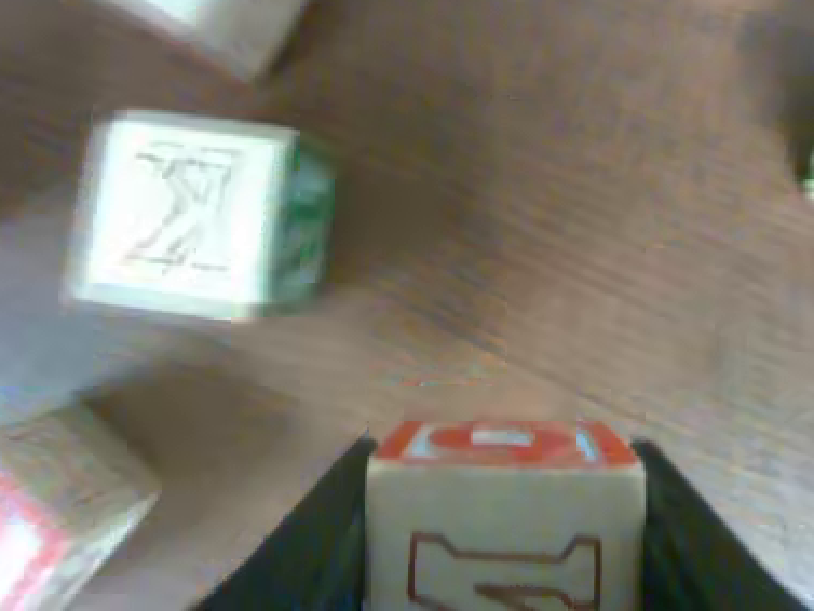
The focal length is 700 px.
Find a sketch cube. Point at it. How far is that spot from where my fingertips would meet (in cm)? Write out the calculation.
Where the fingertips would meet: at (499, 477), depth ≈ 9.5 cm
Sketch cube: at (208, 199), depth ≈ 11.5 cm
Forward = object depth − fingertip depth = 11.5 − 9.5 = 2.0 cm
Right of the fingertips ≈ -4.8 cm
Down from the fingertips ≈ -3.8 cm
Total distance = √(forward² + right² + down²) = √(2.0² + (-4.8)² + (-3.8)²) = 6.4 cm
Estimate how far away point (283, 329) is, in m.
0.14
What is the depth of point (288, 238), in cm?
12.3
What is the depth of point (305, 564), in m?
0.06
